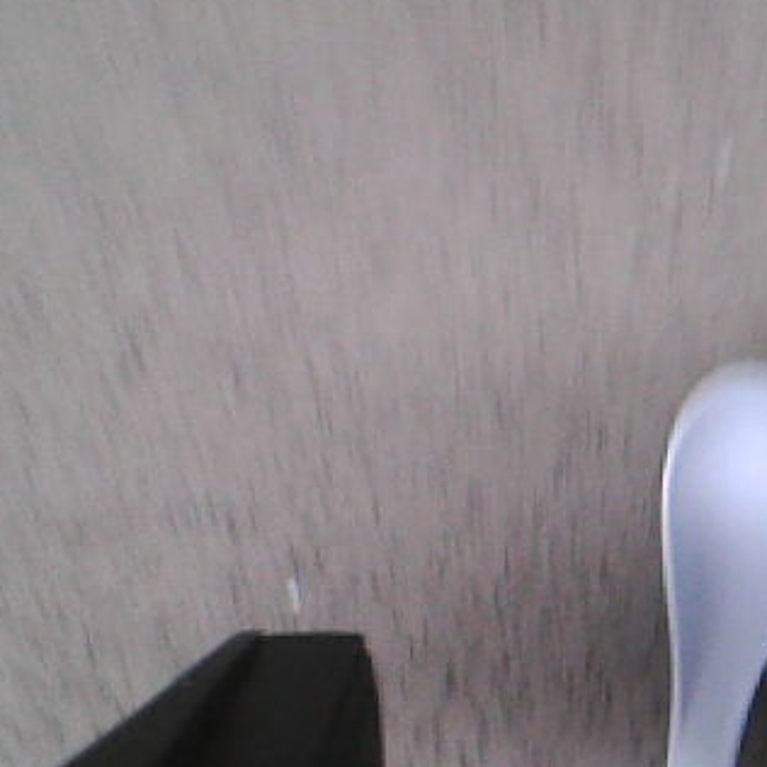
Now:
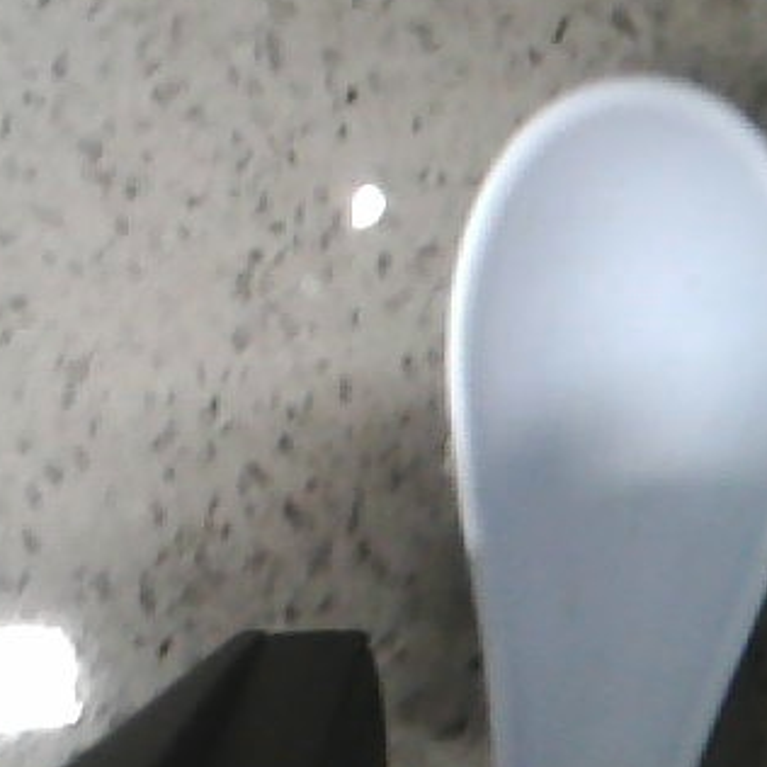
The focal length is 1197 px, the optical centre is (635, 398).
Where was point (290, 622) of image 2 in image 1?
[589, 641]
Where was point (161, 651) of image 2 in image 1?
[523, 655]
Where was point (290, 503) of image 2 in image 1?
[595, 585]
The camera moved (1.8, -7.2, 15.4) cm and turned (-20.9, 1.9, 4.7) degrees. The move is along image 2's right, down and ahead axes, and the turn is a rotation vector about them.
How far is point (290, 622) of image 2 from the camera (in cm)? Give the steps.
Match in image 1: (589, 641)
Lens distortion: small
Corrected for the turn = (589, 641) rotated by (20.9, -1.9, -4.7) degrees = (551, 204)
Disparity in y = 204 − 622 = -418 px
Pixels from centre = 204 − 398 = -194 px
Depth = (focal length × move down − pixels from centre × move ahead) / disparity = (1197 × (-7.2) − (-194) × 15.4) / (-418) = (-8618.4 − (-2987.6)) / (-418) = -5630.8 / (-418) = 13.5 cm
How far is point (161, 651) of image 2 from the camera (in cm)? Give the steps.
Match in image 1: (523, 655)
Lens distortion: small
Corrected for the turn = (523, 655) rotated by (20.9, -1.9, -4.7) degrees = (487, 224)
Disparity in y = 224 − 651 = -427 px
Pixels from centre = 224 − 398 = -174 px
Depth = (focal length × move down − pixels from centre × move ahead) / disparity = (1197 × (-7.2) − (-174) × 15.4) / (-427) = (-8618.4 − (-2679.6)) / (-427) = -5938.8 / (-427) = 13.9 cm
